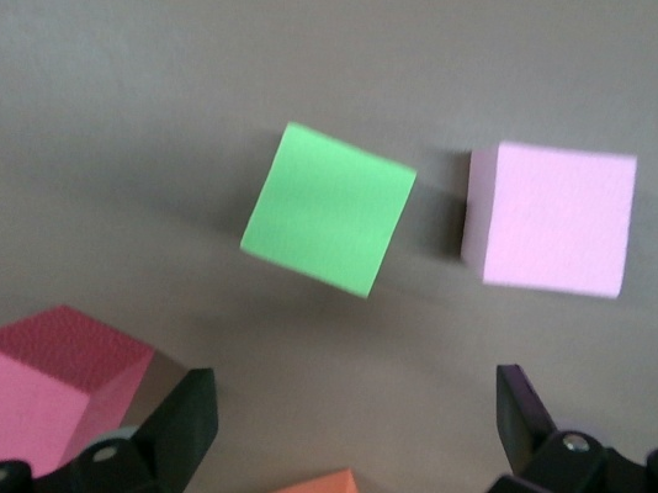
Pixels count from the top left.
Operator: Which direction in the camera image, right or left, would you advise sending the gripper so it ends up nearer the pink block at x=548, y=208?
A. left B. right
Robot: B. right
Operator: In this frame rotated by 180 degrees, is the green block at x=332, y=200 to the left or right of the pink block at x=548, y=208?
A. right B. left
Robot: A. right
